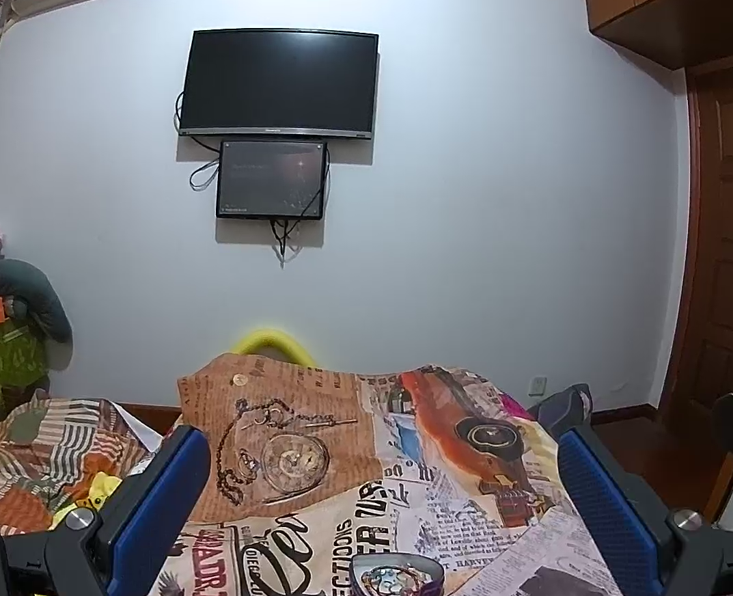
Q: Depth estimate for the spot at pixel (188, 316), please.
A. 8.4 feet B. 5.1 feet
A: B
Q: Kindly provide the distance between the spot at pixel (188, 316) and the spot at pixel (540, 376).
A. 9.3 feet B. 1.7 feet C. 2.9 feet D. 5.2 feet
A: D
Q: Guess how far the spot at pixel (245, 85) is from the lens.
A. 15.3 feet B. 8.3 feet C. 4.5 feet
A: C
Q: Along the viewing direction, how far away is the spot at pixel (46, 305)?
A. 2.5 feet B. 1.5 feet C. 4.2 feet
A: C
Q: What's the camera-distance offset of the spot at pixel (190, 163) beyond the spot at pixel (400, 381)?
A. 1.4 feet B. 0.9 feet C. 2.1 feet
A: A
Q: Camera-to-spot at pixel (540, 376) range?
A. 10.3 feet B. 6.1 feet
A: B
